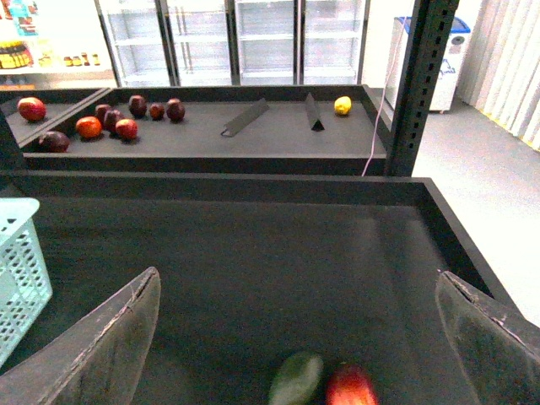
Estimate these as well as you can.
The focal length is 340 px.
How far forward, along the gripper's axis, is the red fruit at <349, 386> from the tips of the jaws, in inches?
6.9
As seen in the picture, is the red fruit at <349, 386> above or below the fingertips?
below
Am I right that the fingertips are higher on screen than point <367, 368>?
yep
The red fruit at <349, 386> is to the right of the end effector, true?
yep
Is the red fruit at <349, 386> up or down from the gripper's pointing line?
down
